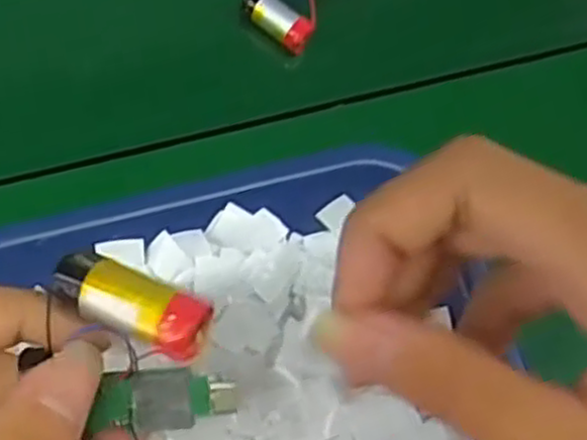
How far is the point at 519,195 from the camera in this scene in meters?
0.158

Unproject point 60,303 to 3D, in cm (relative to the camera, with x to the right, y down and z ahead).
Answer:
(-5.6, 2.0, 16.8)

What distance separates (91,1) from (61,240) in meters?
0.150

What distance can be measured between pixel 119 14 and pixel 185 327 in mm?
261

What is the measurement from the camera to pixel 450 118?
635 mm

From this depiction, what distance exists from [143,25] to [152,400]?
250mm

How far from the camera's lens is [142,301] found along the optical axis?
0.162 meters

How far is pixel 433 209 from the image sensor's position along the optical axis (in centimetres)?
16.3

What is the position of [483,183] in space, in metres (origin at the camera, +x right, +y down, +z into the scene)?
(0.037, -0.007, 0.159)

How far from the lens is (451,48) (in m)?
0.394

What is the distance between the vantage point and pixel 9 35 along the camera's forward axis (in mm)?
357

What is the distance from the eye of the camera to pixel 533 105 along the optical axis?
0.572 meters

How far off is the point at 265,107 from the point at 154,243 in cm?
12.2

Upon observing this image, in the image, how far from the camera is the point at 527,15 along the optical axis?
0.412 meters

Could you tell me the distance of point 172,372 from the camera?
18.2 centimetres

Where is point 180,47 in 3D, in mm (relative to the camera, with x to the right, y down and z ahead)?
(-60, -89, 384)
